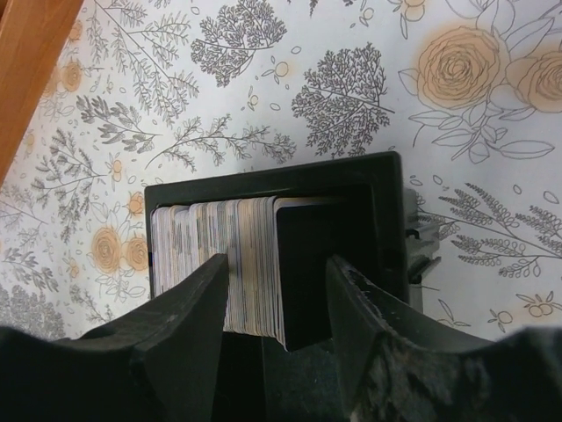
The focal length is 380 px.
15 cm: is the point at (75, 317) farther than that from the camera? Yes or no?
yes
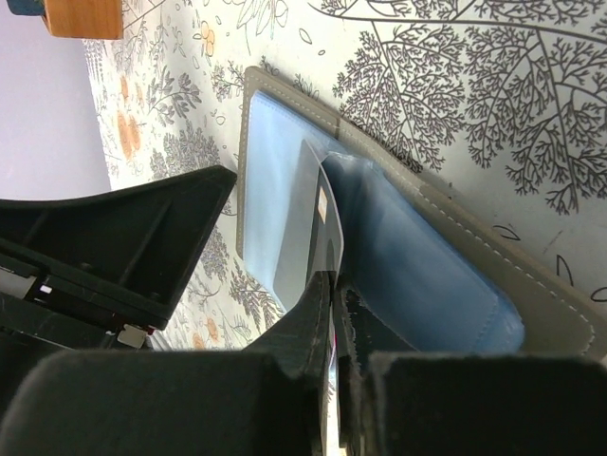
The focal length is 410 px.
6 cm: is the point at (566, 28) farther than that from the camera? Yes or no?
yes
